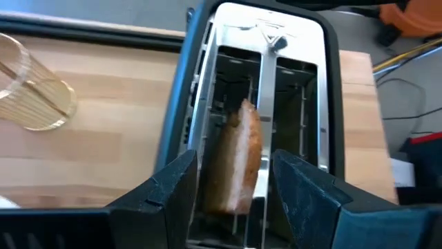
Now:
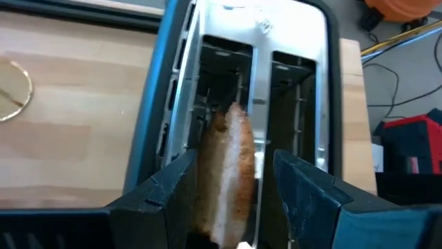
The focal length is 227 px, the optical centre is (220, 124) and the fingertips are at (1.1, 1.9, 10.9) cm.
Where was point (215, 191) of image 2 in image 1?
[229, 173]
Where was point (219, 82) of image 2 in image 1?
[234, 88]
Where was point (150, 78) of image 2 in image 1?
[177, 82]
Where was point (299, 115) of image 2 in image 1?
[304, 114]
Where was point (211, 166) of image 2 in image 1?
[226, 154]
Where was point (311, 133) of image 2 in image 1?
[314, 138]
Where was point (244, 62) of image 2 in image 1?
[254, 68]
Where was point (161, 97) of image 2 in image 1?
[184, 100]
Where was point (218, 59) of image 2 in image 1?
[232, 66]
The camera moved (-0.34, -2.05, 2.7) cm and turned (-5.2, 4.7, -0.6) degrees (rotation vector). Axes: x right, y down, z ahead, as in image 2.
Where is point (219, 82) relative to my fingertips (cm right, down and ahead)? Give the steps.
In image 1: (234, 88)
Lens distortion: small
With the camera's turn undone = (234, 88) rotated by (5.2, -4.7, 0.6) degrees = (216, 67)
Parallax in y = 67 − 82 = -15 px
Pixels from centre = 67 − 124 = -57 px
Depth = (focal length × move down − pixels from centre × move ahead) ÷ parallax = (227 × (-2.05) − (-57) × 2.7) ÷ (-15) = (-465.35 − (-153.9)) ÷ (-15) = -311.45 ÷ (-15) = 20.8 cm
Right of the camera = (x − centre x) × depth ÷ focal length = (219 − 220) × 20.8 ÷ 227 = -0.1 cm
Down from the camera = (y − centre y) × depth ÷ focal length = (82 − 124) × 20.8 ÷ 227 = -3.8 cm
From the fingertips = (right, down, depth) − fingertips = (-0.1, -3.8, 20.8) − (1.1, 1.9, 10.9) = (-1.2, -5.7, 9.9) cm
Between the fingers? no
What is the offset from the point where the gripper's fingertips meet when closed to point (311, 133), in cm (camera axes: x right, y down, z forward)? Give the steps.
In image 1: (314, 138)
Lens distortion: small
With the camera's turn undone = (314, 138) rotated by (5.2, -4.7, 0.6) degrees = (293, 118)
Parallax in x = 293 − 311 = -18 px
Pixels from centre = 293 − 220 = 73 px
Depth = (focal length × move right − pixels from centre × move ahead) ÷ parallax = (227 × (-0.34) − 73 × 2.7) ÷ (-18) = (-77.18 − 197.1) ÷ (-18) = -274.28 ÷ (-18) = 15.2 cm
Right of the camera = (x − centre x) × depth ÷ focal length = (311 − 220) × 15.2 ÷ 227 = 6.1 cm
Down from the camera = (y − centre y) × depth ÷ focal length = (133 − 124) × 15.2 ÷ 227 = 0.6 cm
From the fingertips = (right, down, depth) − fingertips = (6.1, 0.6, 15.2) − (1.1, 1.9, 10.9) = (5.0, -1.3, 4.3) cm
Between the fingers? no
